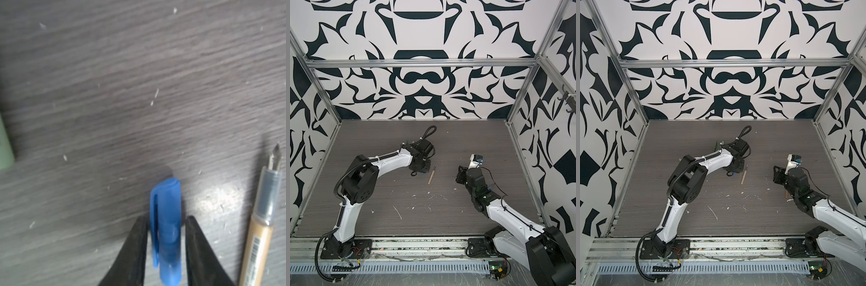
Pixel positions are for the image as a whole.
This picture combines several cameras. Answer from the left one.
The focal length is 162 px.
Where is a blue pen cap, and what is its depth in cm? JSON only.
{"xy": [167, 209], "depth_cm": 8.8}
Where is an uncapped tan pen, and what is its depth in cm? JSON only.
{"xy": [263, 221], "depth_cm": 9.6}
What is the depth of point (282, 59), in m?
0.092
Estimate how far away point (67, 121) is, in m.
0.088
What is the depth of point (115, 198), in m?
0.096
